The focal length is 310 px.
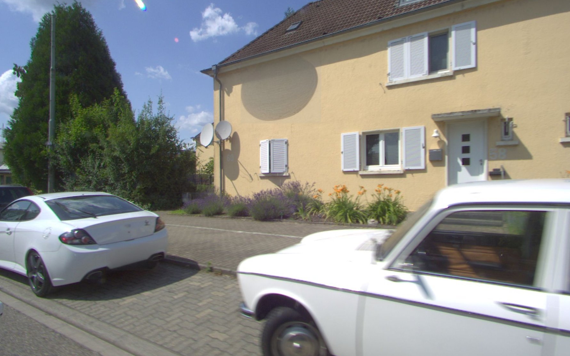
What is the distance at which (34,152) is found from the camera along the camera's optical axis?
59.1ft

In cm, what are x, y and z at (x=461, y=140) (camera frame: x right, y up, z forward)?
(541, 109, 969)

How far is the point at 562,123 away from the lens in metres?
8.28

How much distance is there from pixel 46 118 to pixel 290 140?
53.7 ft

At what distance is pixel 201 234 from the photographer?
25.7 ft

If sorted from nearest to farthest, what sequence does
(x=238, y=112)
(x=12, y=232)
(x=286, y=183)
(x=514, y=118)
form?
(x=12, y=232) < (x=514, y=118) < (x=286, y=183) < (x=238, y=112)

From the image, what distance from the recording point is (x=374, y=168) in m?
11.1

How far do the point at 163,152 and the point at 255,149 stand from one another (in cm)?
461

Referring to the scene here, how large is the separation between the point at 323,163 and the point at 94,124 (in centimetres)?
1329

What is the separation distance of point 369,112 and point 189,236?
23.6ft

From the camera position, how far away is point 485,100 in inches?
361

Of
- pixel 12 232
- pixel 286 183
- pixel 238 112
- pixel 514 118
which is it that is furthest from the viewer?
pixel 238 112

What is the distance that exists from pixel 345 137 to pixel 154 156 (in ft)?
29.2

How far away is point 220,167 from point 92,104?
1198 centimetres

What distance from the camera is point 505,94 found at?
29.4 ft

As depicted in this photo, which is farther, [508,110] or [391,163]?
[391,163]

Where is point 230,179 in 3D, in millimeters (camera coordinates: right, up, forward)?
(-2505, -49, 14382)

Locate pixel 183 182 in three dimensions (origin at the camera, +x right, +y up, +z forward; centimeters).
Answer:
(-524, -25, 1618)

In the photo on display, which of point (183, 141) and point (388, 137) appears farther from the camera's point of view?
point (183, 141)

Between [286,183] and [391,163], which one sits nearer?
[391,163]

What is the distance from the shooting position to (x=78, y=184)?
17193 millimetres

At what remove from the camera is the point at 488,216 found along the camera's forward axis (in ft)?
6.13

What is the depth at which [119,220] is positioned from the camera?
442 centimetres
